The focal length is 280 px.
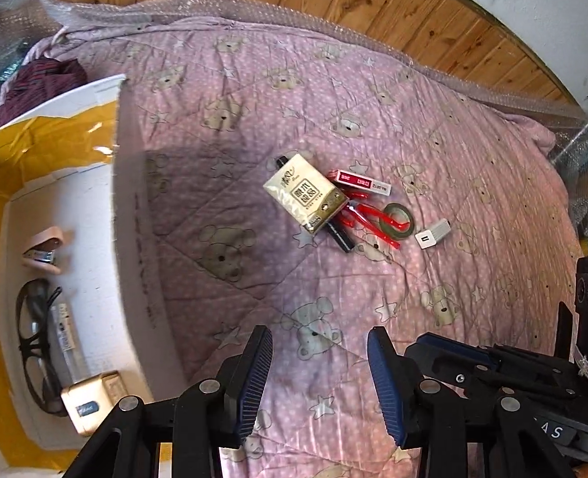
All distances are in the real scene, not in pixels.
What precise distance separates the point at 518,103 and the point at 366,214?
64.3cm

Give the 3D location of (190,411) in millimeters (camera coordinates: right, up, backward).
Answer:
(-30, -47, -64)

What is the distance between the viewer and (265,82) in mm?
380

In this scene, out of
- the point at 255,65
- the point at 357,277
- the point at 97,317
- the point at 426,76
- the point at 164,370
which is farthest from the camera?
the point at 426,76

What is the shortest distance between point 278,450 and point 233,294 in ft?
0.550

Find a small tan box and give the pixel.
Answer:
(92,399)

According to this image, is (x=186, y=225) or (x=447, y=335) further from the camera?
(x=447, y=335)

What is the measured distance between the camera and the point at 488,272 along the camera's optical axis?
0.363 m

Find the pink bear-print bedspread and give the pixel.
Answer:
[455,143]

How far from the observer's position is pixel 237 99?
0.356 meters

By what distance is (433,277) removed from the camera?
1.086ft

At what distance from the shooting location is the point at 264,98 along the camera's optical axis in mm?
368

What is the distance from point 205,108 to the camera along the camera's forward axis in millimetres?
336

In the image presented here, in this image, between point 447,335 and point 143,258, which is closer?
point 143,258

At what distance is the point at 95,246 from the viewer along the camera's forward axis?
9.66 inches

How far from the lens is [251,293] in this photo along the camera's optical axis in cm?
27.2

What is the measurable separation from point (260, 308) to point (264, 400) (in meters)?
0.093

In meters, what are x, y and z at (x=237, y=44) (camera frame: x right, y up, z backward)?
(-0.106, 0.341, -0.398)

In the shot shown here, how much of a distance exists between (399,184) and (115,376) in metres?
0.412

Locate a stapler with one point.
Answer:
(43, 253)

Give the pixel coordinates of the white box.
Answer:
[128,234]
